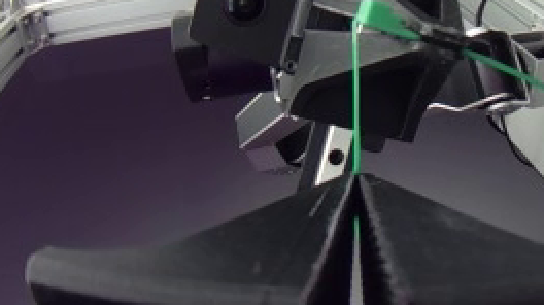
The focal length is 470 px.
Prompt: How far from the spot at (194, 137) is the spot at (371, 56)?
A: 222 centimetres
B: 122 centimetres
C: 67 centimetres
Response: A

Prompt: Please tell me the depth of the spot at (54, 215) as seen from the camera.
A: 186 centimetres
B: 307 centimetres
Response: A

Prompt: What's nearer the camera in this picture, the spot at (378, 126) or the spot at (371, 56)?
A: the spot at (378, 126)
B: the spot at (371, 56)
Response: B

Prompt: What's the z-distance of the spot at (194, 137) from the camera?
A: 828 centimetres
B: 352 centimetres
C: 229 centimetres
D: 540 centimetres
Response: C

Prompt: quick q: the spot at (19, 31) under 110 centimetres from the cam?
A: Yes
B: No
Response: A

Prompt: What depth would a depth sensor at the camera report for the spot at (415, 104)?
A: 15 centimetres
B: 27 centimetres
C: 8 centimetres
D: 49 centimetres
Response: A

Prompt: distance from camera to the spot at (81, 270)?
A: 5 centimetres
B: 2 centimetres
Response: A

